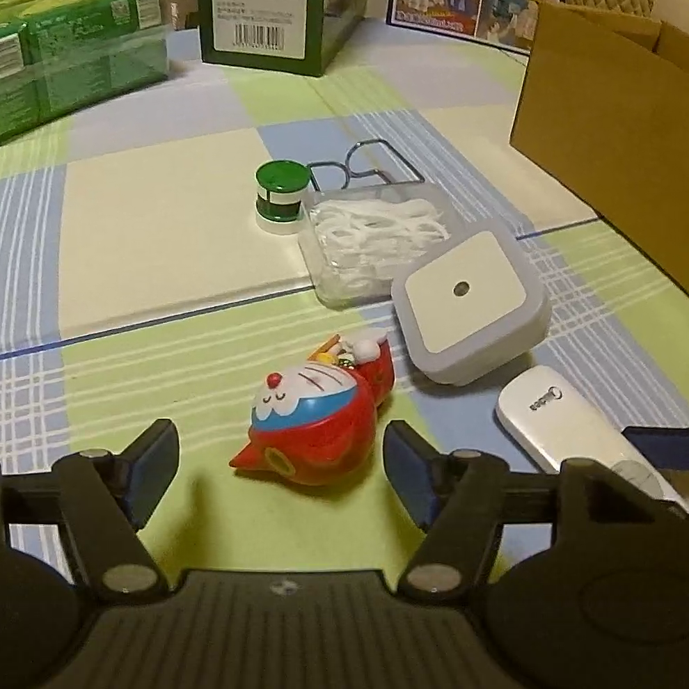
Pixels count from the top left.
Input: Which of these two is further from the camera: the open cardboard box, the remote? Use a full sentence.
Output: Of the two, the open cardboard box and the remote, the farther is the open cardboard box.
Input: Judging from the image, how far is the open cardboard box near column 679, row 173 from the green-capped bottle near column 280, row 197? Use a full sentence.
Output: As the crow flies, the open cardboard box to the green-capped bottle is 9.9 inches.
Input: How far does the green-capped bottle lie from the point of view of this shot? Use a full sentence.
Output: In this image, the depth of the green-capped bottle is roughly 10.9 inches.
Input: I'm about to grab the green-capped bottle. How wide is it? Use a full sentence.
Output: For the green-capped bottle, the width is 1.0 inches.
Input: What would a ruler say the green-capped bottle is, lengthwise? Use a full sentence.
Output: Physically, the green-capped bottle is about 1.7 inches in length.
